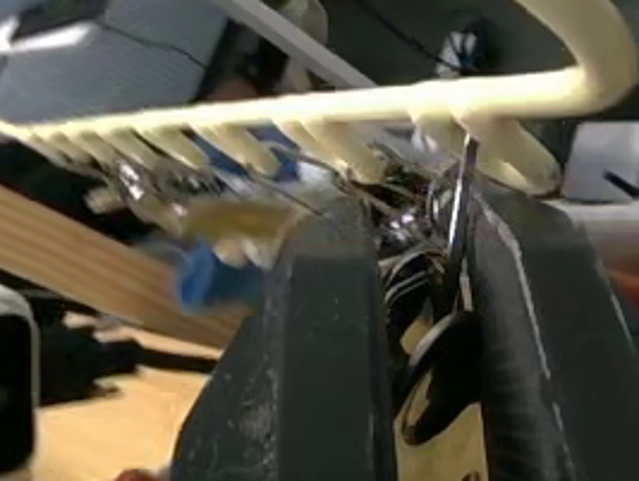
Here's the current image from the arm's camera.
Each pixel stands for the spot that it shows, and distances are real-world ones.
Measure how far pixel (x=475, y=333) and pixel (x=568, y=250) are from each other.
1.5 centimetres.
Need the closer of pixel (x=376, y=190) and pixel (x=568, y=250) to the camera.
Pixel (x=568, y=250).
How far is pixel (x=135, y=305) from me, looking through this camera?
64.2 centimetres.
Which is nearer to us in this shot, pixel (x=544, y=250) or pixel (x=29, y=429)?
Pixel (x=544, y=250).
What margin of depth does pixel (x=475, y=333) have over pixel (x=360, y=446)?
2.5 centimetres.
